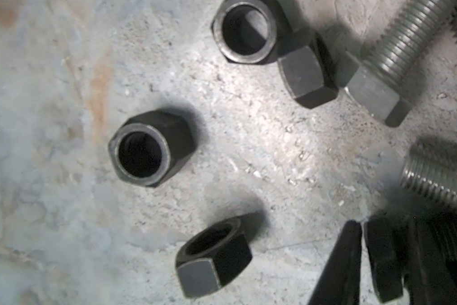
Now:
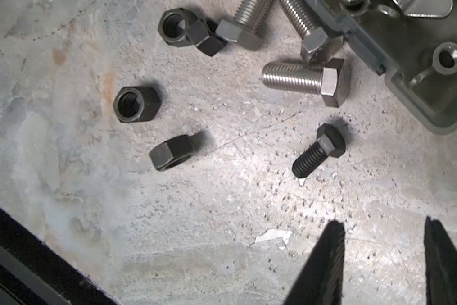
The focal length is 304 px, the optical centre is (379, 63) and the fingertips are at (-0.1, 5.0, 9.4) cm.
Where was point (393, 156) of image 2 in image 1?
out of view
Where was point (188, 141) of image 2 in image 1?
[243, 245]
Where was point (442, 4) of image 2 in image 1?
out of view
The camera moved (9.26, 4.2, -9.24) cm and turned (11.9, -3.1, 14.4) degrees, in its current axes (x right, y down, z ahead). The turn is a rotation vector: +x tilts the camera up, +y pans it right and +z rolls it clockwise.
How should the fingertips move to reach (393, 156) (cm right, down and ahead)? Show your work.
Match in image 1: out of view, so can't triangulate
Depth by eye ≈ 18.3 cm
Right of the camera ≈ 0.8 cm
Down from the camera ≈ 5.2 cm
Offset = (right, down, depth) − fingertips = (0.8, 5.2, 18.3) − (-0.1, 5.0, 9.4) = (0.9, 0.2, 8.9) cm
Between the fingers? no
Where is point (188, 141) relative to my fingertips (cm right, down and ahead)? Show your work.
Match in image 1: (243, 245)
Lens distortion: small
Without the rotation = (243, 245) rotated by (-11.9, 3.1, -14.4) degrees = (305, 372)
Parallax in y = 372 − 141 = 231 px
Pixels from centre = 372 − 63 = 309 px
Depth = (focal length × move down − pixels from centre × move ahead) ÷ parallax = (304 × 4.2 − 309 × (-9.24)) ÷ 231 = (1276.8 − (-2855.16)) ÷ 231 = 4131.96 ÷ 231 = 17.9 cm
Right of the camera ≈ -11.3 cm
Down from the camera ≈ 4.3 cm
Offset = (right, down, depth) − fingertips = (-11.3, 4.3, 17.9) − (-0.1, 5.0, 9.4) = (-11.2, -0.7, 8.5) cm
Between the fingers? no
